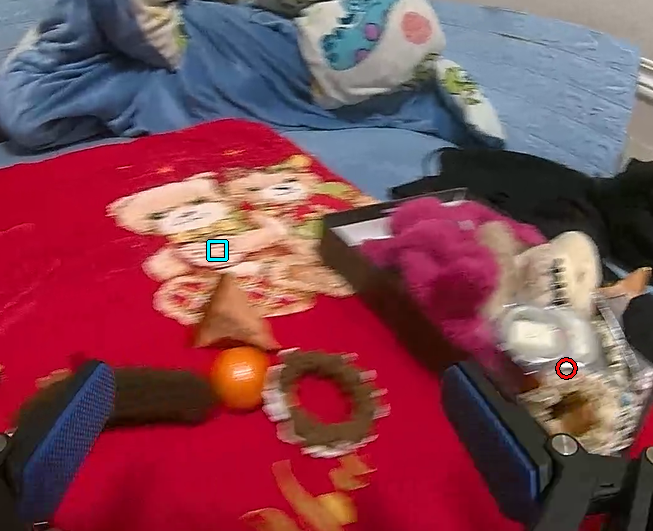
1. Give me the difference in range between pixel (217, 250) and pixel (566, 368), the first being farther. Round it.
15 centimetres
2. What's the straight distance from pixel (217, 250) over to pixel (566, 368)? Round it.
30 centimetres
